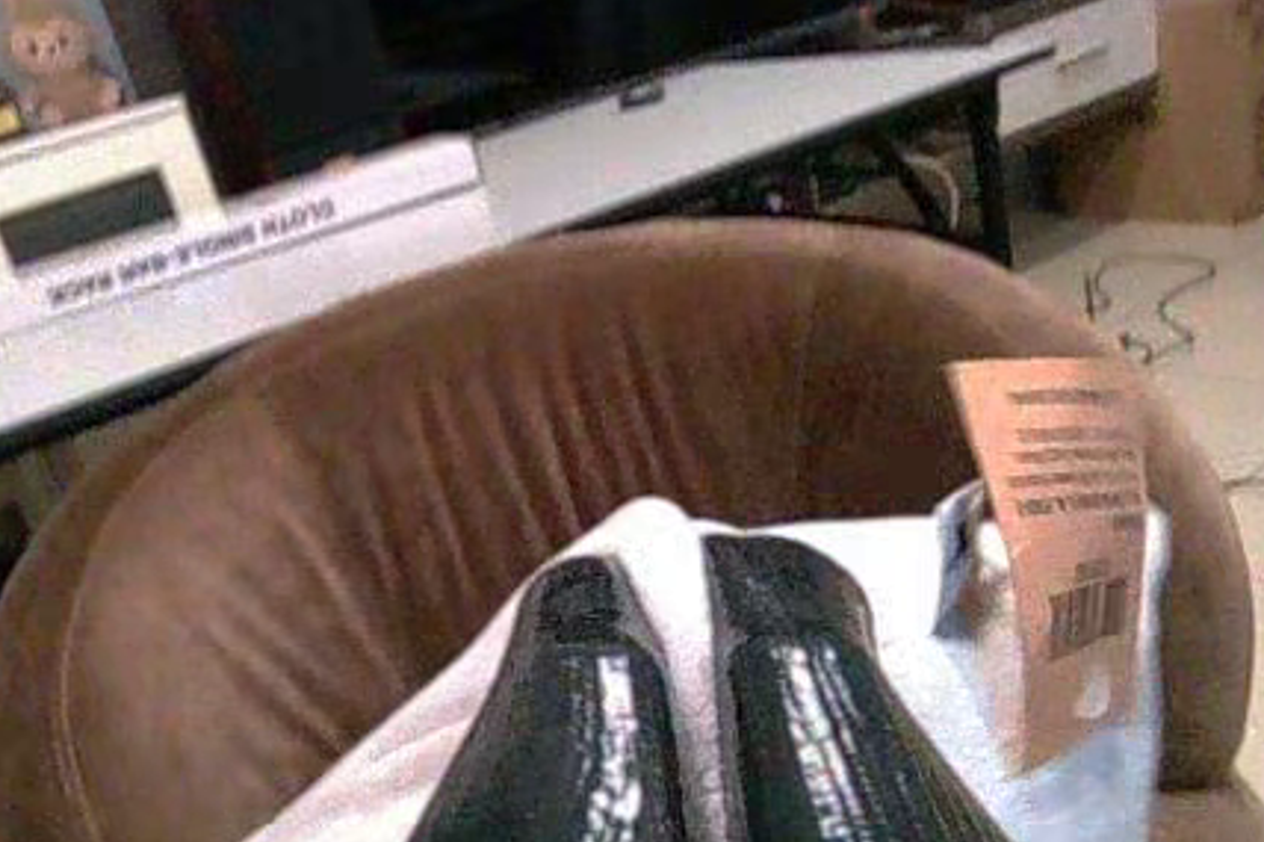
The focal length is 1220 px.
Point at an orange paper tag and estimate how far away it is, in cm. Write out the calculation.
Location: (1052, 426)
Endpoints: (1040, 357), (1095, 729)
Apparent size = sqrt((1095 - 1040)^2 + (729 - 357)^2) = 376 px
Physical size ≈ 3.6 cm
Depth = focal length * physical size / apparent size = 1220 * 3.6 / 376 = 11.7 cm
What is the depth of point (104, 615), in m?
0.835
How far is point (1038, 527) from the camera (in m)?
0.112
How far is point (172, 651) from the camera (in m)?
0.853
